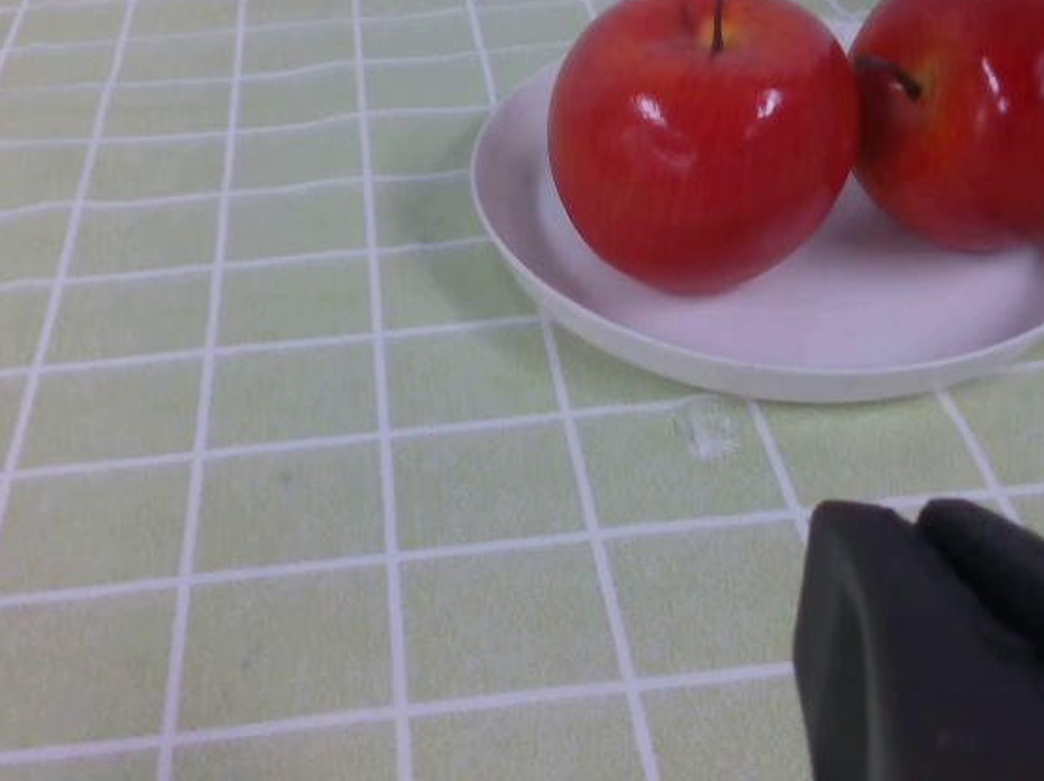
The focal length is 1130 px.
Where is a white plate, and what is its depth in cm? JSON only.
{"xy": [806, 349], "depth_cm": 30.3}
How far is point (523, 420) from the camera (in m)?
0.292
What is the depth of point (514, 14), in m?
0.461
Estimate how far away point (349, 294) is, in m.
0.335
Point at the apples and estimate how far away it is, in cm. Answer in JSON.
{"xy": [703, 135], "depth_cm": 27.6}
